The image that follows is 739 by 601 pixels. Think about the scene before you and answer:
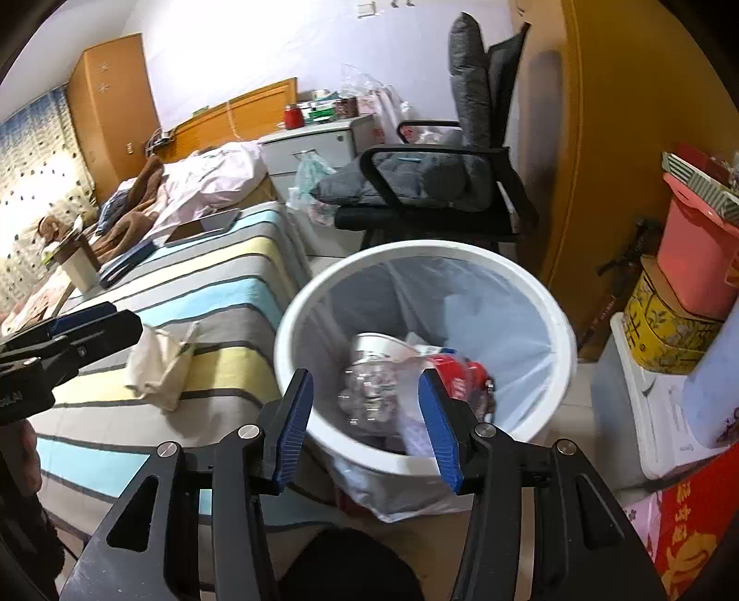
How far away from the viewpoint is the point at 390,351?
0.864 feet

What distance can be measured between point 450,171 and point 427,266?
318mm

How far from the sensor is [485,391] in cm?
25.5

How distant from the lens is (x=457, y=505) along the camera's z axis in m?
0.192

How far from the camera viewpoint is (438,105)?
93.8cm

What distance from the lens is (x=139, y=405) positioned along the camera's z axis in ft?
0.623

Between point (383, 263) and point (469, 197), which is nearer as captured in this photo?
point (383, 263)

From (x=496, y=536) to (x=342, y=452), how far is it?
12.1 cm

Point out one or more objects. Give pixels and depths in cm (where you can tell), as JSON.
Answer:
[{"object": "paper cup", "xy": [376, 344], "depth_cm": 26.8}, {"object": "white bin", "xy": [566, 338], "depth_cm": 17.6}, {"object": "crushed clear plastic bottle", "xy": [369, 388]}]

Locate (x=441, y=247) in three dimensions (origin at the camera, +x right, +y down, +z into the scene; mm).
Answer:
(85, -64, 289)

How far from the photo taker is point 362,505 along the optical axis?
0.201 meters

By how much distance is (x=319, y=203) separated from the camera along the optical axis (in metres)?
0.951

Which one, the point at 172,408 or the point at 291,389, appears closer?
the point at 291,389

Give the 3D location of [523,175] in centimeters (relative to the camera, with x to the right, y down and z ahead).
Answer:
(57.9, -47.4, 82.5)

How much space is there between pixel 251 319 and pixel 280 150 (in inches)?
35.34

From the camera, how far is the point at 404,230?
591mm

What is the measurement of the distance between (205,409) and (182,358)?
1.81 inches

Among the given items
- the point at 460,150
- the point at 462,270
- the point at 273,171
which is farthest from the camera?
the point at 273,171
